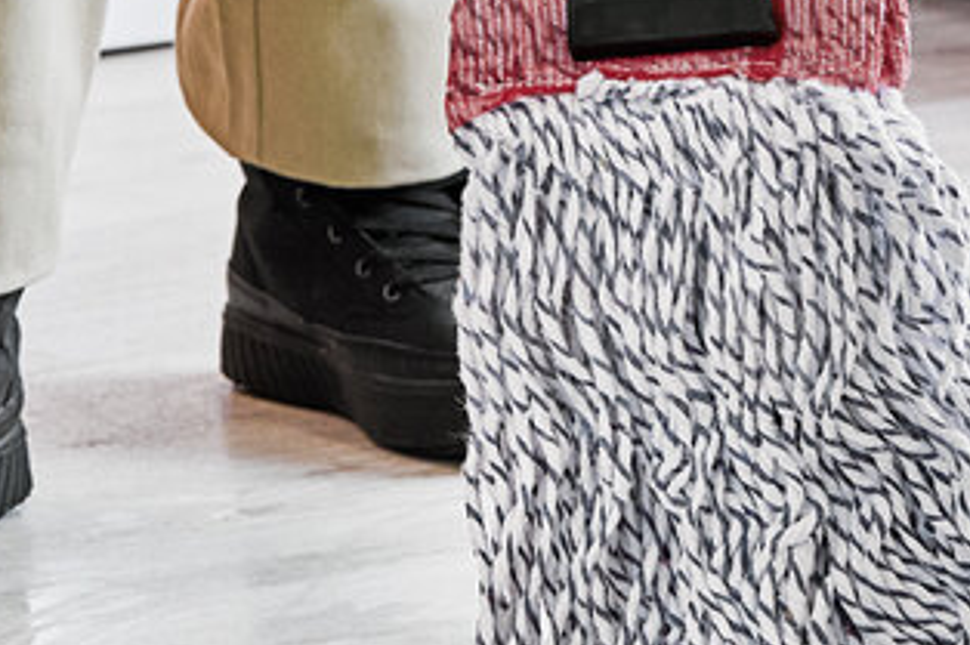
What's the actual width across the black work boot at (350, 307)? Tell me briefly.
About 0.12 m, judging by the image.
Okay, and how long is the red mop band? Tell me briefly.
0.16 m, roughly.
